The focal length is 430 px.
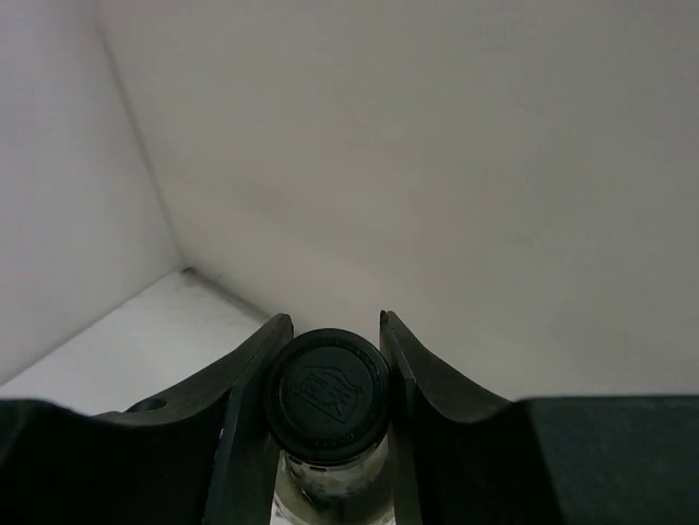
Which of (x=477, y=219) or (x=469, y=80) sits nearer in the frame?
(x=469, y=80)

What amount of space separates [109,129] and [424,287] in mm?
560

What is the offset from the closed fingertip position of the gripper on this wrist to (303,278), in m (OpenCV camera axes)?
(-0.069, 0.000, 0.514)

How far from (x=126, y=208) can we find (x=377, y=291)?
1.617 feet

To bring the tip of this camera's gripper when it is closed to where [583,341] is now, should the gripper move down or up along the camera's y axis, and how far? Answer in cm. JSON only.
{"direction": "down", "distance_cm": 5.6}

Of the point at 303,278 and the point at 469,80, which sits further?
the point at 303,278

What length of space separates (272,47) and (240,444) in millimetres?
460

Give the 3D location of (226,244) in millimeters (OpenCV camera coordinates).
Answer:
(-218, -37, 752)

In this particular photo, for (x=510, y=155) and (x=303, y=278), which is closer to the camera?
(x=510, y=155)

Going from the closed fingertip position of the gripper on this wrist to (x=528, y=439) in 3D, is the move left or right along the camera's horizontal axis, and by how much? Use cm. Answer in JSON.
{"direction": "right", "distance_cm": 1.9}

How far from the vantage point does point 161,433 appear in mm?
49

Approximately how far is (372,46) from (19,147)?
527 mm

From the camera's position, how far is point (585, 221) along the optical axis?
0.357 meters

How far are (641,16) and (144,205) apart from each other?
76.7cm

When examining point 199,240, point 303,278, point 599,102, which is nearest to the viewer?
point 599,102

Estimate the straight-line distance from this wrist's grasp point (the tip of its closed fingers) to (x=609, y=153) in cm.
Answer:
27.8

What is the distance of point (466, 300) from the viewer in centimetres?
48.7

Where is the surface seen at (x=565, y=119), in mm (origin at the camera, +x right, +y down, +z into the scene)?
(161, -110, 323)

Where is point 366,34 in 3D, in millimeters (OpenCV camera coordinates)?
(13, -205, 381)

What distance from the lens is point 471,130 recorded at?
37.1cm

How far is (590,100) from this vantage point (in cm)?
30.6

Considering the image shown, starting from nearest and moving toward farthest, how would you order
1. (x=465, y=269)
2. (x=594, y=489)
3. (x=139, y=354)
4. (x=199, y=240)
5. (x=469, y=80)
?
1. (x=594, y=489)
2. (x=469, y=80)
3. (x=465, y=269)
4. (x=139, y=354)
5. (x=199, y=240)

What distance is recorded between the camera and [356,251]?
0.552 metres

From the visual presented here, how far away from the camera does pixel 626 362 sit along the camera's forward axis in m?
0.410

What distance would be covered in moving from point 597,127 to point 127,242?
0.763 metres

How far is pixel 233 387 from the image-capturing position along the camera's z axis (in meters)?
0.084

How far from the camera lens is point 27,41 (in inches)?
22.02
